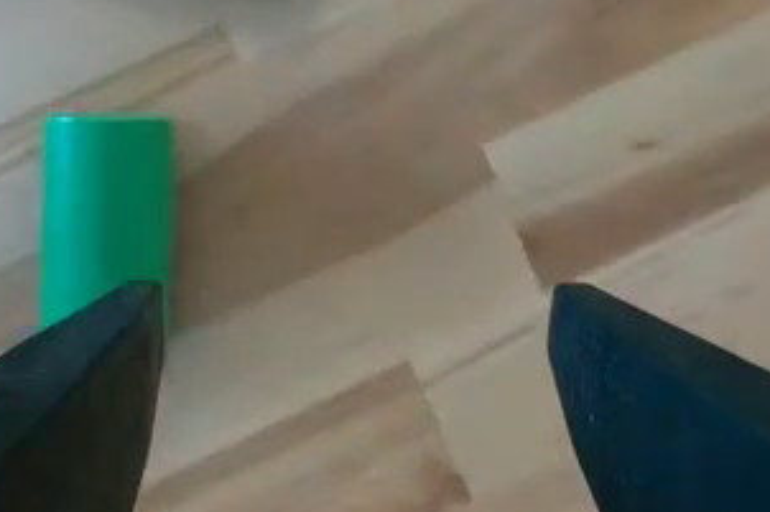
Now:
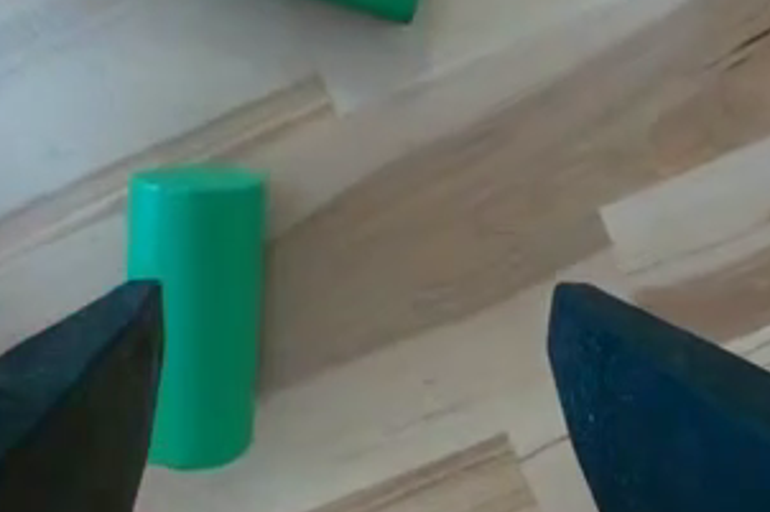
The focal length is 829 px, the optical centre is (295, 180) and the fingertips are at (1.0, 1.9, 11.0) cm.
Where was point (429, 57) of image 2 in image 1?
[321, 7]
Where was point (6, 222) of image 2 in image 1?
out of view
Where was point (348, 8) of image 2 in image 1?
out of view
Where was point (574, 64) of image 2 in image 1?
[454, 13]
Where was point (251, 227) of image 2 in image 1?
[160, 163]
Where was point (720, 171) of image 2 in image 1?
[586, 109]
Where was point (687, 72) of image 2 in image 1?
[553, 19]
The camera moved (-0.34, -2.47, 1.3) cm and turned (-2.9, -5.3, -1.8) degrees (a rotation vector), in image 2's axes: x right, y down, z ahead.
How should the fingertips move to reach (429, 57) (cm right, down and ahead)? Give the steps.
Match in image 1: (321, 7)
Lens distortion: small
Corrected for the turn = (321, 7) rotated by (2.9, 5.3, 1.8) degrees = (405, -37)
Disparity in y = -37 - 57 = -94 px
Pixels from centre = -37 - 180 = -217 px
Depth = (focal length * move down - pixels from centre * move ahead) / disparity = (829 * (-2.47) - (-217) * 1.3) / (-94) = (-2047.63 - (-282.1)) / (-94) = -1765.53 / (-94) = 18.8 cm
Right of the camera = (x - centre x) * depth / focal length = (429 - 295) * 18.8 / 829 = 3.0 cm
Down from the camera = (y - centre y) * depth / focal length = (57 - 180) * 18.8 / 829 = -2.8 cm
Offset = (right, down, depth) - fingertips = (3.0, -2.8, 18.8) - (1.0, 1.9, 11.0) = (2.0, -4.7, 7.8) cm
Would the fingertips close on that exact spot? no
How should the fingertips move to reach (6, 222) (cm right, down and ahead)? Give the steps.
Match in image 1: out of view, so can't triangulate
Depth by eye: about 19.7 cm
Right of the camera = (x - centre x) * depth / focal length = (6 - 295) * 19.7 / 829 = -6.9 cm
Down from the camera = (y - centre y) * depth / focal length = (222 - 180) * 19.7 / 829 = 1.0 cm
Offset = (right, down, depth) - fingertips = (-6.9, 1.0, 19.7) - (1.0, 1.9, 11.0) = (-7.9, -0.9, 8.7) cm
Would the fingertips close on that exact spot? no
